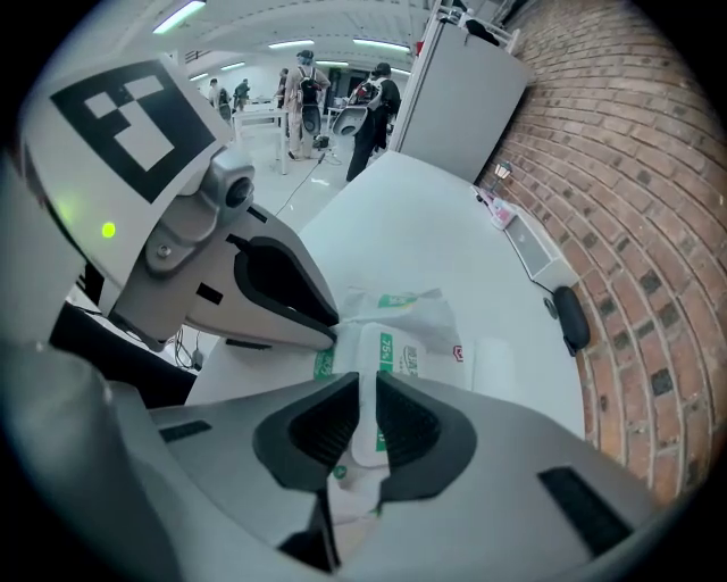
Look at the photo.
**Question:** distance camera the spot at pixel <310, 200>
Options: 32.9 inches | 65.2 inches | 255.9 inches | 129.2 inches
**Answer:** 65.2 inches

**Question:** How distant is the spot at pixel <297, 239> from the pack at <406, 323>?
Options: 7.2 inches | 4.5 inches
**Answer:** 4.5 inches

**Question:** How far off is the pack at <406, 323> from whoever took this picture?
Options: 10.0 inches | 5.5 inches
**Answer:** 5.5 inches

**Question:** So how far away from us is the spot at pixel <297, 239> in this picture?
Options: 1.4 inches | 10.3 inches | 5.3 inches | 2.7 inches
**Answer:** 5.3 inches

